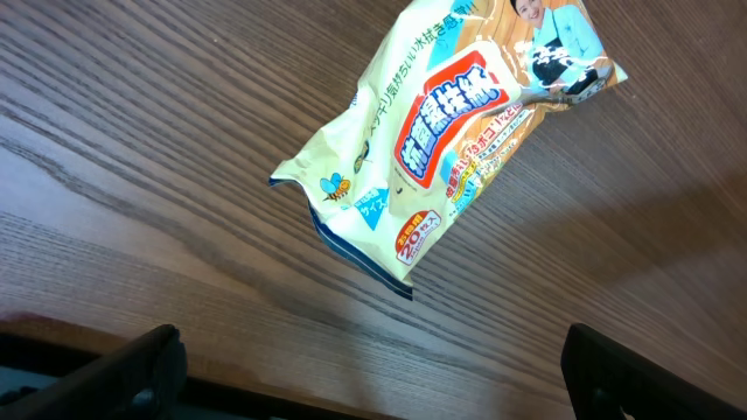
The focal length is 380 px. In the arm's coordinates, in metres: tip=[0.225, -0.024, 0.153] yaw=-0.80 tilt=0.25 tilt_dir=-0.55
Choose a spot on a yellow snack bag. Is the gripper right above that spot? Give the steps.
Yellow snack bag: pixel (483, 63)
Where the gripper would land: (318, 186)
Error right in the image ~ 0.093 m
Error up in the image ~ 0.064 m
Image right, in the arm's axes = (cos(yaw), sin(yaw)) = (cos(-0.80), sin(-0.80)) = (0.697, -0.717)
Image up, in the arm's axes = (-sin(yaw), cos(yaw)) = (0.717, 0.697)
Move = error right * image right + error up * image up = 0.093 * (0.697, -0.717) + 0.064 * (0.717, 0.697) = (0.111, -0.022) m
Target = tip + move = (0.225, -0.024) + (0.111, -0.022) = (0.336, -0.046) m
Distance to move = sqrt(0.111**2 + (-0.022)**2) = 0.113 m
Lined up (within 0.02 m)? 0.113 >= 0.02, so no
